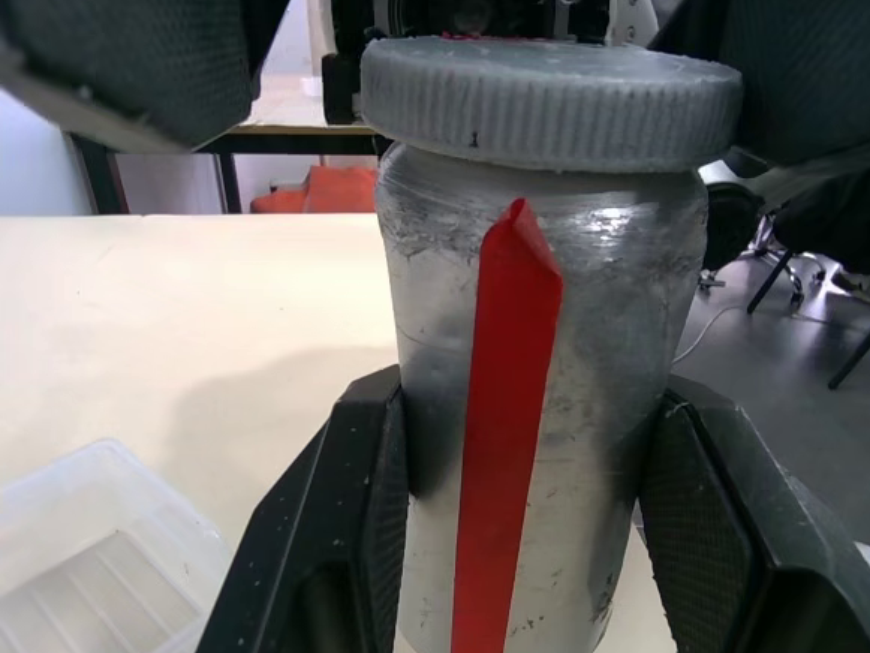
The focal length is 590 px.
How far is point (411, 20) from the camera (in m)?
0.118
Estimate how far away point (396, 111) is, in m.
0.065
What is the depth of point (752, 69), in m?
0.062
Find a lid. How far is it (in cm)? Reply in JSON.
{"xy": [553, 98], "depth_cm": 5.8}
